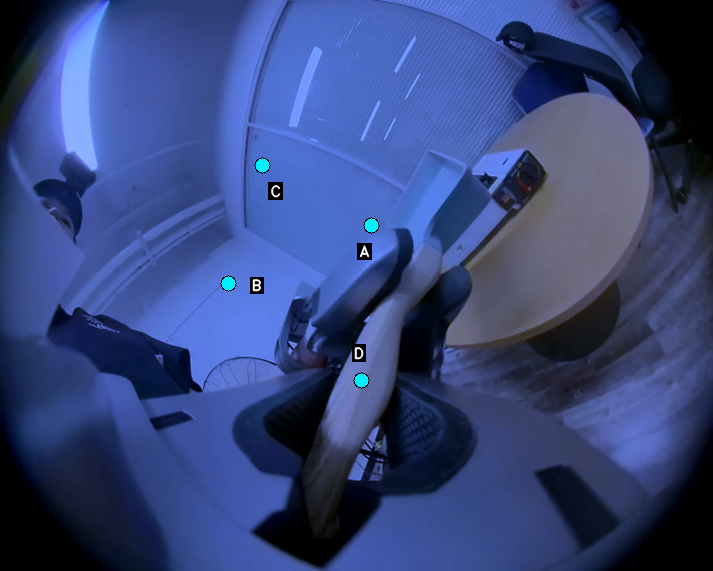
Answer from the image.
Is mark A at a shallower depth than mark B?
yes

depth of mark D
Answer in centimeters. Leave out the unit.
8

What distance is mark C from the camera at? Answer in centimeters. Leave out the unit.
114

